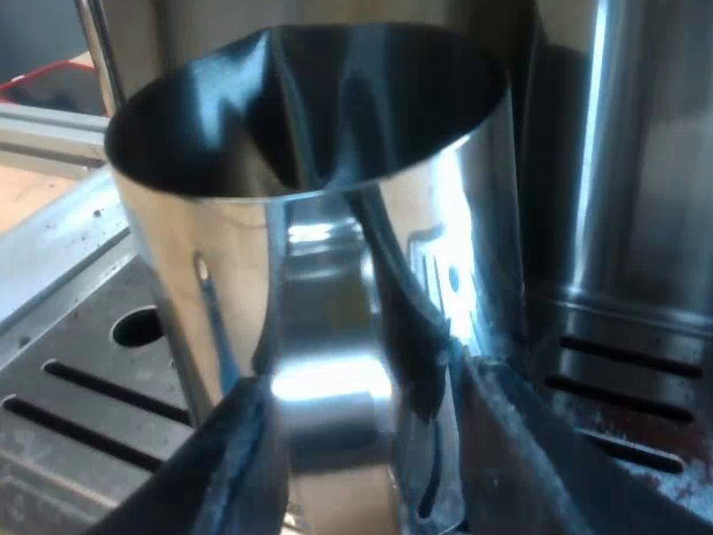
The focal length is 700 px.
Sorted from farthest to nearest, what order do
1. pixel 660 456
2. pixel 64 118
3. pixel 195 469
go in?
pixel 64 118 > pixel 660 456 > pixel 195 469

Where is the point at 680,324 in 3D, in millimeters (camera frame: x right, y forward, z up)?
(91, 201, -16)

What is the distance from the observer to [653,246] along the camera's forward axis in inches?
7.72

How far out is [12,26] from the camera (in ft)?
3.209

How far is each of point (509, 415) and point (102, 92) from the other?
7.84 inches

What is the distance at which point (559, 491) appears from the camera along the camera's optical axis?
91mm

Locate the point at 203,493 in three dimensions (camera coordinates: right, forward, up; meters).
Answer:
(-0.017, 0.079, -0.025)

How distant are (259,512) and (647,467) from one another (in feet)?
0.356

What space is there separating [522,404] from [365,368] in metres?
0.025

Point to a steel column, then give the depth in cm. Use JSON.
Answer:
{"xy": [629, 160], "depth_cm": 18.7}

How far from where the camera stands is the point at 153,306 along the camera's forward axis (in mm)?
238

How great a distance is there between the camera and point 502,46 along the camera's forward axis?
18.3 centimetres

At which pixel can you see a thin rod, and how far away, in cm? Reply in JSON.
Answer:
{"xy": [90, 33], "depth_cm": 23.9}

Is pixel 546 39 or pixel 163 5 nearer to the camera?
pixel 546 39

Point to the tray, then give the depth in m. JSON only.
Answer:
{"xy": [72, 368], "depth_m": 0.218}

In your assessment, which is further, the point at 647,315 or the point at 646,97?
the point at 647,315

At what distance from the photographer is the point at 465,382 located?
0.125 metres

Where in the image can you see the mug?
[328,253]

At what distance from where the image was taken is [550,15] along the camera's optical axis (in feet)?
0.576

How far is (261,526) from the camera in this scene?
0.312ft

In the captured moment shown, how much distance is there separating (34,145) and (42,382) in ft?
0.913
